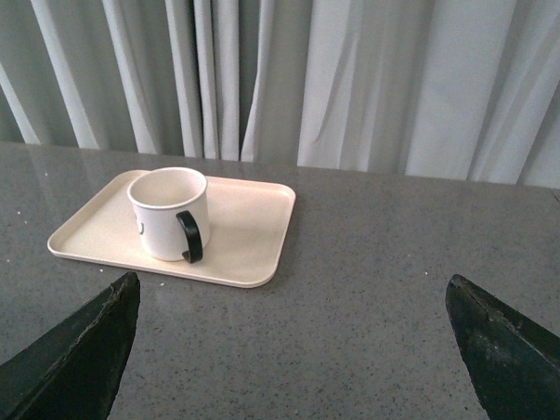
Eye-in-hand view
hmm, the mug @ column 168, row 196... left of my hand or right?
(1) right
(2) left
2
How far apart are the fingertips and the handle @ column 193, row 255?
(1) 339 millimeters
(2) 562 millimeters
1
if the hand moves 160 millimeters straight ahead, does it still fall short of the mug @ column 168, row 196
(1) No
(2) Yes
2
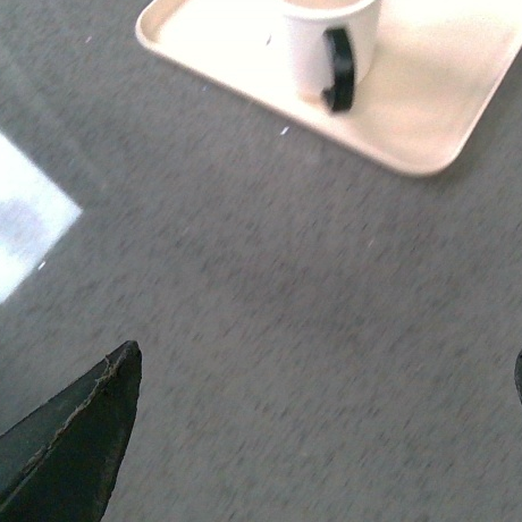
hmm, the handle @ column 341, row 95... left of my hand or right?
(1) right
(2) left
1
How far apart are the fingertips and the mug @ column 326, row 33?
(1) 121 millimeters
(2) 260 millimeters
2
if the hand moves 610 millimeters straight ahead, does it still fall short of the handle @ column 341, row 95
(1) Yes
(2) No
2
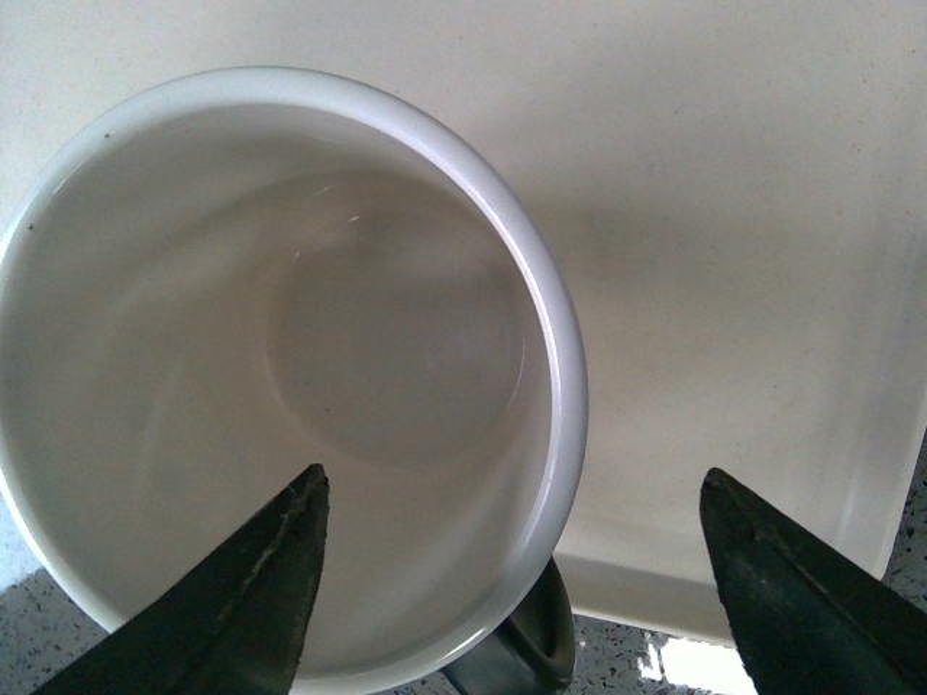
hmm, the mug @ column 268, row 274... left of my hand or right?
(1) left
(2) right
1
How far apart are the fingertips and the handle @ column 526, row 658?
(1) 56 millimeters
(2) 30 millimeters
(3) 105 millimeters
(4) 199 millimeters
2
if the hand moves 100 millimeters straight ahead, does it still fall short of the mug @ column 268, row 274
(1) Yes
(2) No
2
